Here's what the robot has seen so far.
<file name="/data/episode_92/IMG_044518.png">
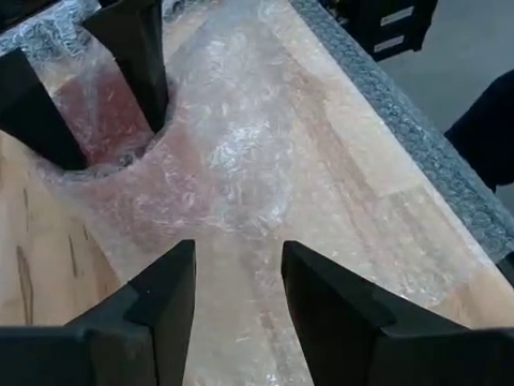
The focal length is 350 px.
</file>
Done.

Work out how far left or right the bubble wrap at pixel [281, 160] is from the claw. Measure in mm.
47 mm right
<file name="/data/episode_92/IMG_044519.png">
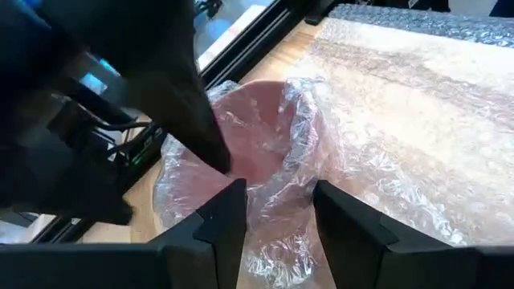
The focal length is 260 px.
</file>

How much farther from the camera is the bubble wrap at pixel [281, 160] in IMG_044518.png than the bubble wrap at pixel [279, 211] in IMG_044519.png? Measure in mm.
171 mm
